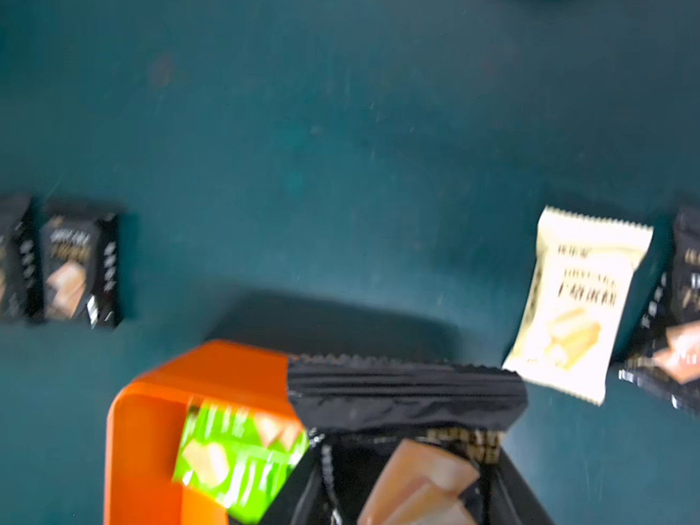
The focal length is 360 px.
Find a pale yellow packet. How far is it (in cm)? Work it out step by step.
Position in the image: (592, 250)
Endpoints: (548, 386), (598, 218)
Apparent size = √((598 − 548)² + (386 − 218)²) = 175 px
Actual size ≈ 8.7 cm
Distance = focal length × actual size ÷ apparent size = 360 × 8.7 ÷ 175 = 17.9 cm
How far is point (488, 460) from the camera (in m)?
0.077
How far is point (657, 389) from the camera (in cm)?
18.6
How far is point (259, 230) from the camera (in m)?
0.229
